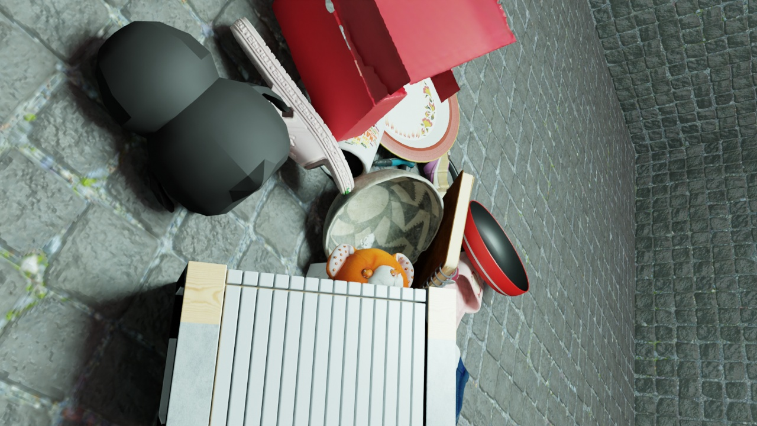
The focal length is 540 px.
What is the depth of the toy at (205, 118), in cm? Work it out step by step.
Opposite edges: (127, 24), (251, 194)
True size across the view ≈ 19.8 cm
Apparent size = √((251 - 127)² + (194 - 24)²) = 210 px
Distance = focal length · true size / apparent size = 540 · 19.8 / 210 = 50.9 cm
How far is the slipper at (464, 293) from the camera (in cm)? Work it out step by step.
Opposite edges: (460, 253), (480, 308)
True size across the view ≈ 11.1 cm
Apparent size = √((480 - 460)² + (308 - 253)²) = 59 px
Distance = focal length · true size / apparent size = 540 · 11.1 / 59 = 101.6 cm
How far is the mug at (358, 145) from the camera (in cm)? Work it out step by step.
Opposite edges: (338, 146), (385, 121)
True size across the view ≈ 7.6 cm
Apparent size = √((385 - 338)² + (146 - 121)²) = 53 px
Distance = focal length · true size / apparent size = 540 · 7.6 / 53 = 77.4 cm
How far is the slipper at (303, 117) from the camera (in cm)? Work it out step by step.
Opposite edges: (235, 22), (343, 194)
True size across the view ≈ 24.2 cm
Apparent size = √((343 - 235)² + (194 - 22)²) = 203 px
Distance = focal length · true size / apparent size = 540 · 24.2 / 203 = 64.4 cm
